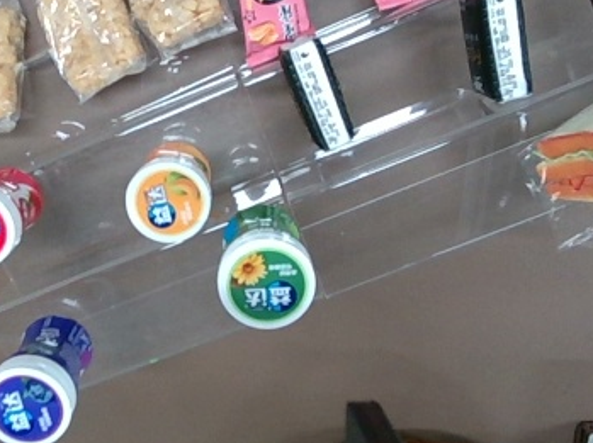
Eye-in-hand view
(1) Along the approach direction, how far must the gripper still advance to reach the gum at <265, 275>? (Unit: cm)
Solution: About 21.0 centimeters.
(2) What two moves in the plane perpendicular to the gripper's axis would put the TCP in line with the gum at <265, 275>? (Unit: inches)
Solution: It's 1.8 inches to the right and 1.0 inches down in the gripper's frame.
